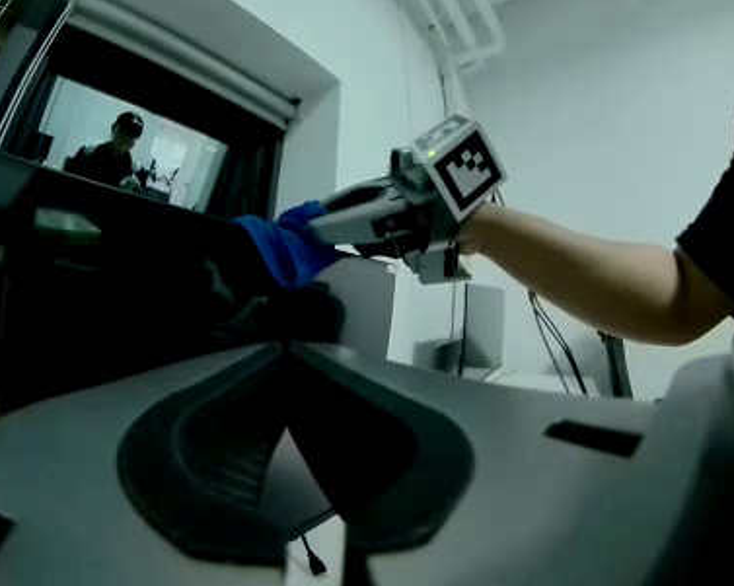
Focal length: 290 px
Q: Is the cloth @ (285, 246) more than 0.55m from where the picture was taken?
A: no
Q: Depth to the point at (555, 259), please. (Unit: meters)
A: 0.268m
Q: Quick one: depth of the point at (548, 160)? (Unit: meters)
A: 1.649m
